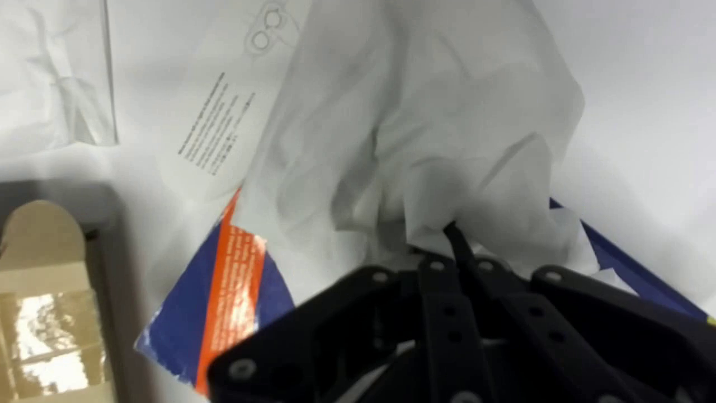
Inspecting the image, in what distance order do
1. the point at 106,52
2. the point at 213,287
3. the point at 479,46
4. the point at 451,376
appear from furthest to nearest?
the point at 106,52 → the point at 213,287 → the point at 479,46 → the point at 451,376

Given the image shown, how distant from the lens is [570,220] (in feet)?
0.527

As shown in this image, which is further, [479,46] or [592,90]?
[592,90]

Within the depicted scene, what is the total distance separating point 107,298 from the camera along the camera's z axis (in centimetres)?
24.2

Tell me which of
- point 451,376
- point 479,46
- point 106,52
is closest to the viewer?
point 451,376

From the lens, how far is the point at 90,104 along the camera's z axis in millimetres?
231

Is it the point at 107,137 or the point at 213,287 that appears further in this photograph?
the point at 107,137

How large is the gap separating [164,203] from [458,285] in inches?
7.58

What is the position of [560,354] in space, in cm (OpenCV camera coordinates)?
(4.0, 3.0, 8.2)

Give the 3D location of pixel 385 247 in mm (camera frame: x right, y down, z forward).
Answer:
(9, 17, 155)

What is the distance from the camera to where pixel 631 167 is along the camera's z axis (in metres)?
0.226

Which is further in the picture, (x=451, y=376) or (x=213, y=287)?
(x=213, y=287)

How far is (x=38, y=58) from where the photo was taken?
0.742 ft

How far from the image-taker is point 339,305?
106mm

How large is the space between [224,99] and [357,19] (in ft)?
0.356

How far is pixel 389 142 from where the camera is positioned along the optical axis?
15.2cm

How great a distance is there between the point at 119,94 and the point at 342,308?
0.660ft

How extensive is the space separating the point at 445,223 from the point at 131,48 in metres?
0.196

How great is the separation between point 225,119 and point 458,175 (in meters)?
0.142

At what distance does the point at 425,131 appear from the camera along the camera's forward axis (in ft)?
0.489

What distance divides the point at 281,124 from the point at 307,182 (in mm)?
24

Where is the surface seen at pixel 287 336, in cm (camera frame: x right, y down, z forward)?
(-1.7, 3.1, 9.5)

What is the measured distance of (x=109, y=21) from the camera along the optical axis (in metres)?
0.222
